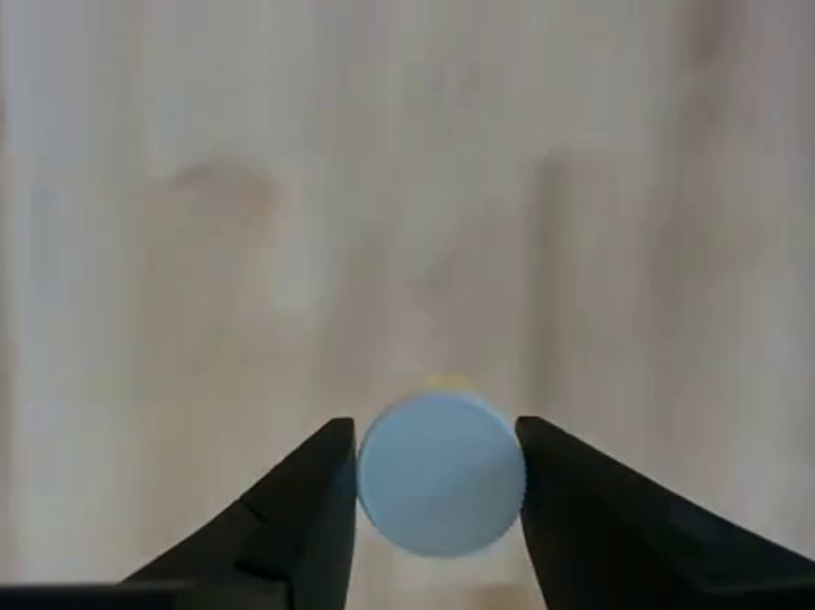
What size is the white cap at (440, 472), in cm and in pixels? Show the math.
True size ≈ 2.7 cm
Edge pixels: (380, 412), (502, 534)
Size in the image = √((502 - 380)² + (534 - 412)²) = 173 px
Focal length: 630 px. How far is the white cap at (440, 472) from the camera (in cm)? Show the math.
Distance from the camera = focal length × true size / size in the image = 630 × 2.7 / 173 = 9.8 cm
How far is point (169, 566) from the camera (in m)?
0.060
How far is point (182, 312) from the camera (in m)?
0.215
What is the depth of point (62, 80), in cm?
20.7
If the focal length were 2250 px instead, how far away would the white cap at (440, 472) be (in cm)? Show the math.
Distance from the camera = focal length × true size / size in the image = 2250 × 2.7 / 173 = 35.1 cm
